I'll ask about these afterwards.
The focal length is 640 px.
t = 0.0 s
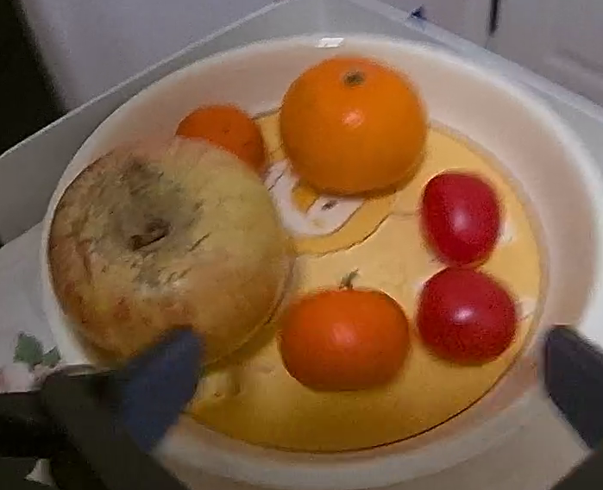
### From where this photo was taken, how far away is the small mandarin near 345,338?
Around 183 millimetres.

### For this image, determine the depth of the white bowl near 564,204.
Around 222 millimetres.

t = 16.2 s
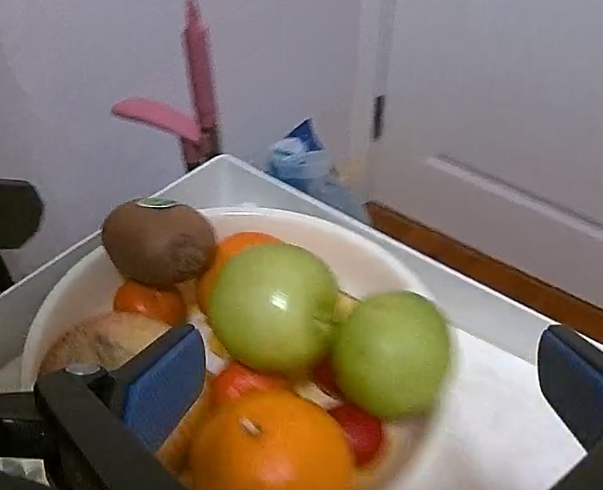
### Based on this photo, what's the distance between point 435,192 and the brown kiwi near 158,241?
Around 1227 millimetres.

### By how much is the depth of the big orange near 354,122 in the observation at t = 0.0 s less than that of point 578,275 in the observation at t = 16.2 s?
1086 millimetres.

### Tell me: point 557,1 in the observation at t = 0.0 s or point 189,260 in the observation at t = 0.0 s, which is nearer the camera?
Point 189,260 in the observation at t = 0.0 s.

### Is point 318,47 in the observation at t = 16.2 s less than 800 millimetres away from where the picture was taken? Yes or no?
No.

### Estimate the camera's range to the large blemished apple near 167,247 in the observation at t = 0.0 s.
Around 171 millimetres.

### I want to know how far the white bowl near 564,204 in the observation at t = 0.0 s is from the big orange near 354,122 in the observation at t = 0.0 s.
Around 83 millimetres.

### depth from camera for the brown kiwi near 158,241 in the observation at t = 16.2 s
Around 281 millimetres.

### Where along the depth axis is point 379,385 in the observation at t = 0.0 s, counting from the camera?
Around 196 millimetres.

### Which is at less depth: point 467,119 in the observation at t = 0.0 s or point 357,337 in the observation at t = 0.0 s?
Point 357,337 in the observation at t = 0.0 s.

